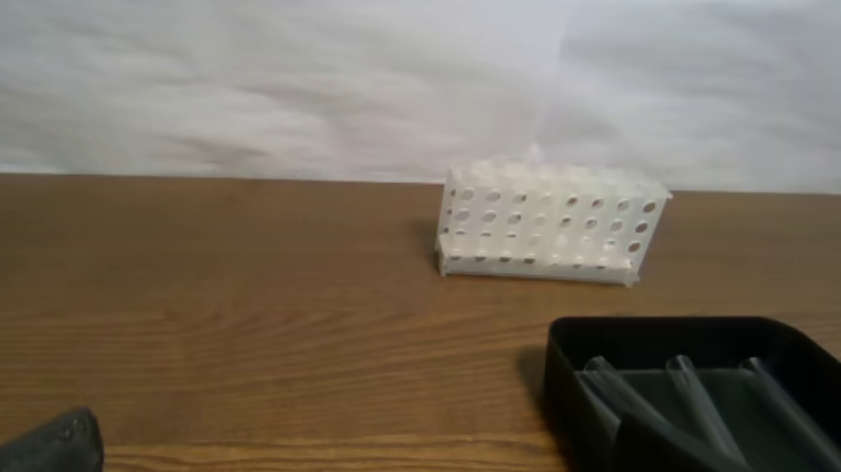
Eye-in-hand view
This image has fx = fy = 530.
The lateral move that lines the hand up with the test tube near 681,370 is 22 centimetres right.
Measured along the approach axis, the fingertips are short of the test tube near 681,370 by 23 centimetres.
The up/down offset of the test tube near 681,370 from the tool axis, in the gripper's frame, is 17 centimetres down.
